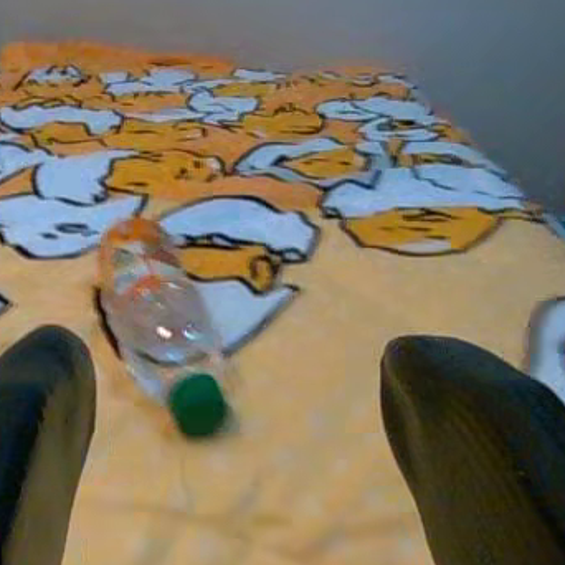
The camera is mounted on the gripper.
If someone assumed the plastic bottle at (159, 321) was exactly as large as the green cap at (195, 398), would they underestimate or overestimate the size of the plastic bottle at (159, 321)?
underestimate
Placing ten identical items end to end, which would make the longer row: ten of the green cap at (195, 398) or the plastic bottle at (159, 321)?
the plastic bottle
